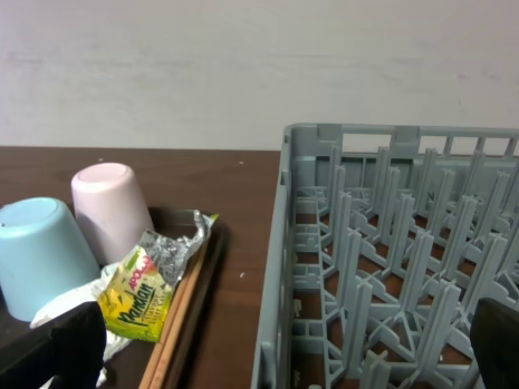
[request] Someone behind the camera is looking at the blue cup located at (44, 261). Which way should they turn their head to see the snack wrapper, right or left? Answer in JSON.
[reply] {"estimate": "right"}
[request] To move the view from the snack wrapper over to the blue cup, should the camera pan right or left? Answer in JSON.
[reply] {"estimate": "left"}
